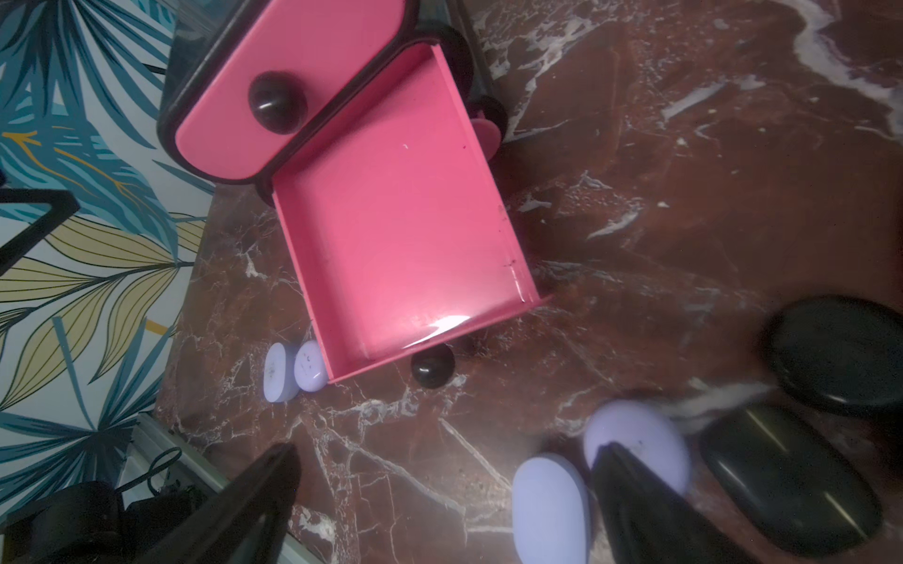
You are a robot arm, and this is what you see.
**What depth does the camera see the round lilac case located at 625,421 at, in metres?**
0.171 metres

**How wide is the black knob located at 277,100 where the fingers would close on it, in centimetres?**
2.9 centimetres

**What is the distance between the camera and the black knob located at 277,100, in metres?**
0.174 metres

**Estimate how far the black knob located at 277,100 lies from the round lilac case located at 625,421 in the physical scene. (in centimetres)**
25.0 centimetres

